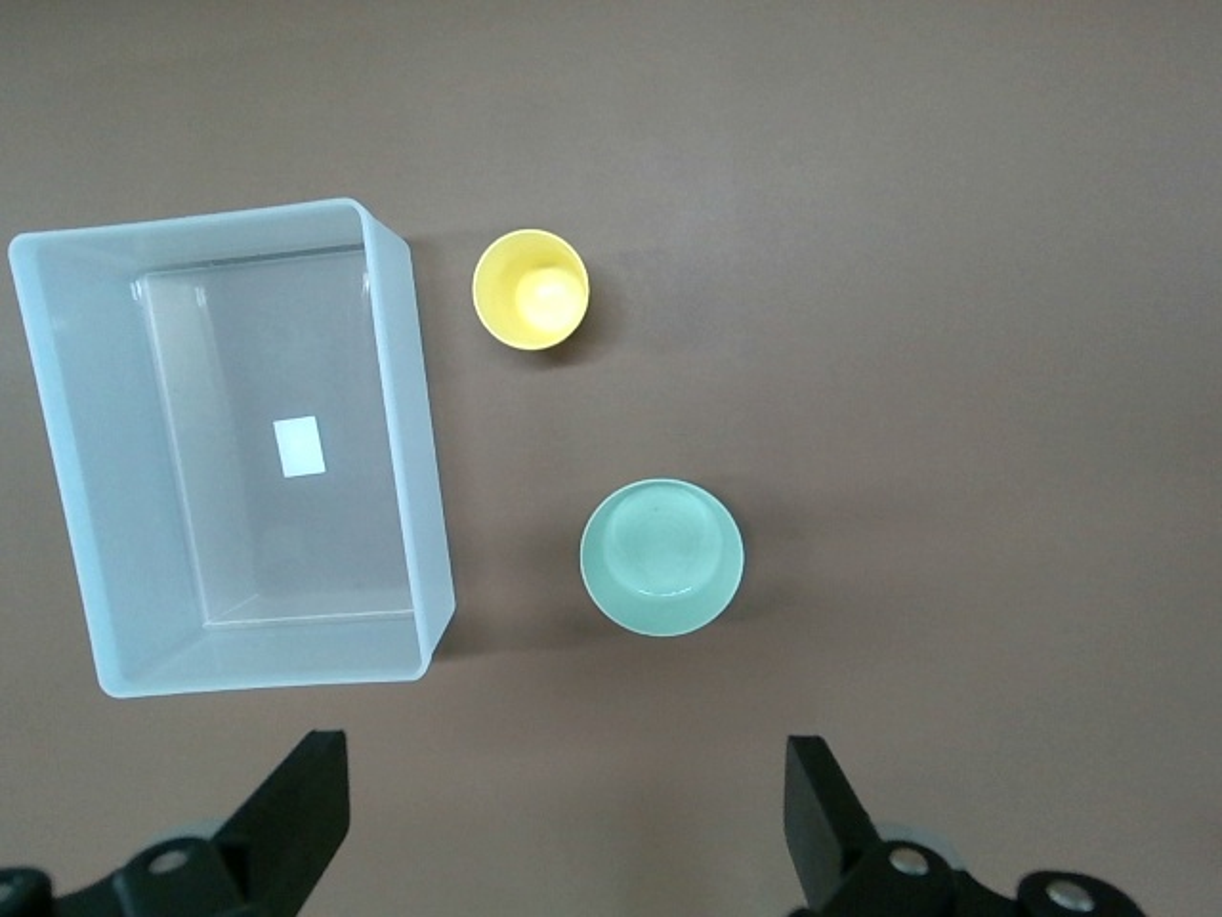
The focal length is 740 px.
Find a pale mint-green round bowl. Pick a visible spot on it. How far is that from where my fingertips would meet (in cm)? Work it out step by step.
Where the fingertips would meet: pixel (570, 746), depth ≈ 16.4 cm
Pale mint-green round bowl: pixel (659, 543), depth ≈ 59.2 cm
Ahead = object depth - fingertip depth = 59.2 - 16.4 = 42.8 cm
Right of the fingertips ≈ 4.4 cm
Down from the fingertips ≈ -0.1 cm
Straight-line distance = √(ahead² + right² + down²) = √(42.8² + 4.4² + (-0.1)²) = 43.0 cm
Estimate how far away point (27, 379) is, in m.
0.60
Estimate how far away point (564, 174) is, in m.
0.55
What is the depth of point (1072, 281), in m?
0.54
